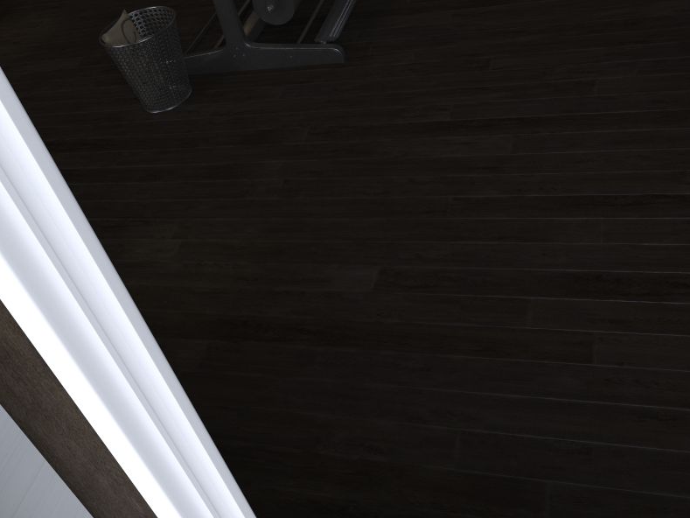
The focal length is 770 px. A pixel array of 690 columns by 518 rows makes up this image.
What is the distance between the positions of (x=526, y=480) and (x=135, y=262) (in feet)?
5.00

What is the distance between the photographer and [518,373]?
6.59 ft

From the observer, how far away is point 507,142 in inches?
107

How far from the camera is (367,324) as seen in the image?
2.24m

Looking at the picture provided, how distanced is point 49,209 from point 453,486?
5.69 feet

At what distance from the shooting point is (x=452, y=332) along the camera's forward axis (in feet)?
7.05

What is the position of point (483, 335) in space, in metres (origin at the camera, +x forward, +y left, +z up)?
(2.12, -0.37, -0.20)

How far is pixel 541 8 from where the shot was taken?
334cm

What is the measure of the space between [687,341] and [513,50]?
158 cm

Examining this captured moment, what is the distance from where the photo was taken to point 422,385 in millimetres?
2046

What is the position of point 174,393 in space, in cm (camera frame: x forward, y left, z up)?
(27, 6, -5)

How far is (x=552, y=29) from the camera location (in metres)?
3.19

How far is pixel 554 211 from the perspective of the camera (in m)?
2.41

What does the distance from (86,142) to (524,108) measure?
6.22ft

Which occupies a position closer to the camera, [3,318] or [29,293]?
[29,293]

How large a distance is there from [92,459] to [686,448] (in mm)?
1377

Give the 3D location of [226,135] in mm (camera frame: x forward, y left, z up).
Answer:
(3163, 492, 512)

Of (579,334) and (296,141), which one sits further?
(296,141)

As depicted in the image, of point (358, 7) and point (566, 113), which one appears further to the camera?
point (358, 7)

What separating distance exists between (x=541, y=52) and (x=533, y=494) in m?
1.90

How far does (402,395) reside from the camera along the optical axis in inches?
80.2

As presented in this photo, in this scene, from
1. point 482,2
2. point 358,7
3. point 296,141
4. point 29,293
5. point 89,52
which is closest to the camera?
point 29,293

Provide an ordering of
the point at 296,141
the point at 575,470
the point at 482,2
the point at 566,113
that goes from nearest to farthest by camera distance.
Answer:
the point at 575,470 < the point at 566,113 < the point at 296,141 < the point at 482,2
